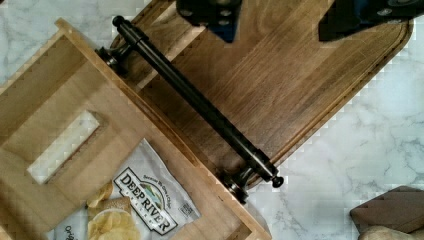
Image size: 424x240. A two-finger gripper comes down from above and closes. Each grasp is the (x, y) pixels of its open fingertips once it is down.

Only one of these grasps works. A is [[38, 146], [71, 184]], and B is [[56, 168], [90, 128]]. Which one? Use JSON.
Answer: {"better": "A", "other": "too_narrow"}

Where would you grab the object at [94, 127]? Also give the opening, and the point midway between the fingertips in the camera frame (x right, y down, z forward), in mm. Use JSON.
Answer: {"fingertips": [[59, 133], [84, 164]], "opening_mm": 59, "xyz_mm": [-206, 45, 440]}

